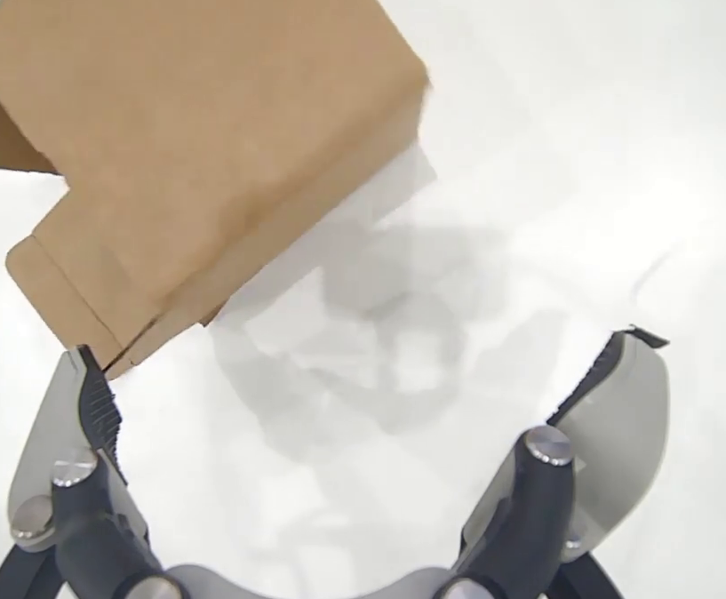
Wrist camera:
From the viewpoint of this photo, the spot at pixel (707, 175) is 15.9 centimeters away.
In this image, the depth of the spot at pixel (514, 202) is roughly 16.7 centimeters.
From the look of it, the spot at pixel (202, 371) is 19.1 centimeters from the camera.
The 3D distance between the spot at pixel (707, 175) and the spot at pixel (514, 202) comes to 7.0 centimeters.
Out of the spot at pixel (251, 563) and the spot at pixel (626, 502), the one further from the camera is the spot at pixel (251, 563).
The camera sees the spot at pixel (628, 415) at a depth of 8.3 centimeters.
